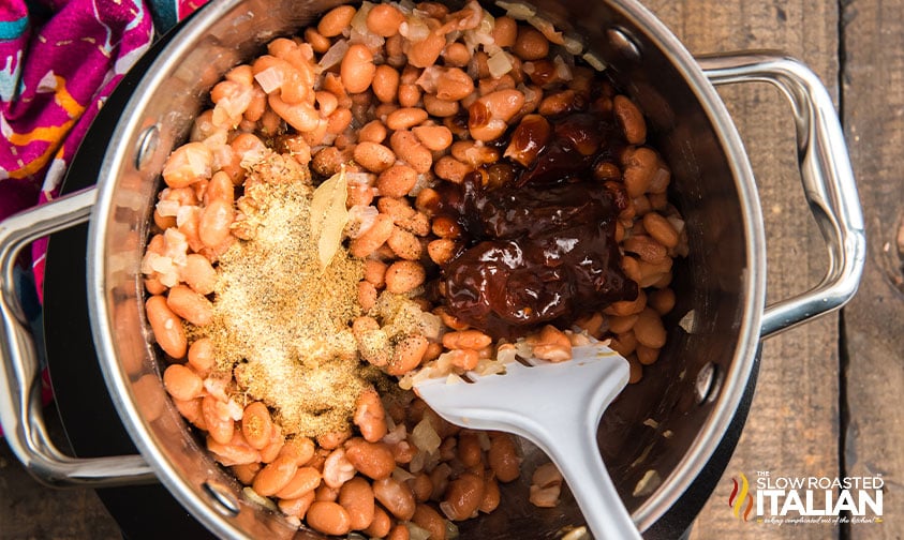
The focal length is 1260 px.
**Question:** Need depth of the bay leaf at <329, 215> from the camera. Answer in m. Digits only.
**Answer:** 0.388

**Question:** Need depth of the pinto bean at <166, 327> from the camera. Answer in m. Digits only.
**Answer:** 0.380

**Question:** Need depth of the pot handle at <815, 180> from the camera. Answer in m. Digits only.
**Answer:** 0.375

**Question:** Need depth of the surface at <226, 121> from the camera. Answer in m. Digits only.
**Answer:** 0.393

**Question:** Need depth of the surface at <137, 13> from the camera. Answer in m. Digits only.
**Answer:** 0.427

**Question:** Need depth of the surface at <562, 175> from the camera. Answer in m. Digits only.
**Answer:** 0.404

